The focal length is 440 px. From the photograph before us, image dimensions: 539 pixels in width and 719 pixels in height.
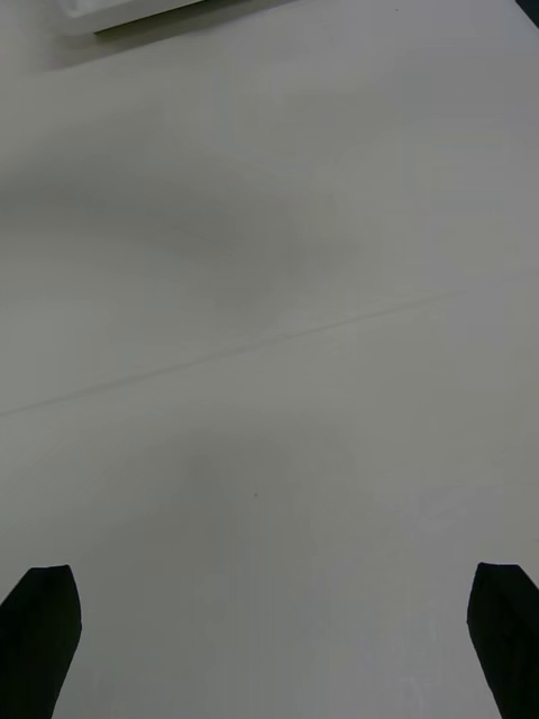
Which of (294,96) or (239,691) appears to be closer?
(239,691)

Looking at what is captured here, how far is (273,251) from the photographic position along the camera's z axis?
1.293 feet

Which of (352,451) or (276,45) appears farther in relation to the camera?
(276,45)

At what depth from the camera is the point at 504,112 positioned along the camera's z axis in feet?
1.406

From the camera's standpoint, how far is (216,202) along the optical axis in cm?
42.5

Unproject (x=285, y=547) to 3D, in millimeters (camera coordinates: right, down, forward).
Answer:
(15, 125, 295)

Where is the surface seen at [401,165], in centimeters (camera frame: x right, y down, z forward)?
(13.1, -18.6, 41.7)

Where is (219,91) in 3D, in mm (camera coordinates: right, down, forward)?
(-50, -303, 491)

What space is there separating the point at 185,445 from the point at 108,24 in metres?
0.530

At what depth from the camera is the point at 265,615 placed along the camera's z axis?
0.281 m

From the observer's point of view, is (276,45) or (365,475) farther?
(276,45)

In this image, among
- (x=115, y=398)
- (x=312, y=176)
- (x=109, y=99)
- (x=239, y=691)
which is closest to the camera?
(x=239, y=691)

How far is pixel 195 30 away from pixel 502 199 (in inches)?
16.87

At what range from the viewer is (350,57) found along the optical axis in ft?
1.605

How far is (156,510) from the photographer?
12.39 inches

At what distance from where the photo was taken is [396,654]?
0.867 ft

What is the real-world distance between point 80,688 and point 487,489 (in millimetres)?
294

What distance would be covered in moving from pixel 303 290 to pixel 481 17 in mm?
405

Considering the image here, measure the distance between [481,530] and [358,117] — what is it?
39.9 cm

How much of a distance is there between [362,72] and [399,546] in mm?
476

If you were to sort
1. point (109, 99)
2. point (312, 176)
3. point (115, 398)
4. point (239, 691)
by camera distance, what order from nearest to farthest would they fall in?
point (239, 691) → point (115, 398) → point (312, 176) → point (109, 99)

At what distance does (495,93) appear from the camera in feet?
1.444

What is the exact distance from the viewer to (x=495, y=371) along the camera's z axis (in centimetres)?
32.7
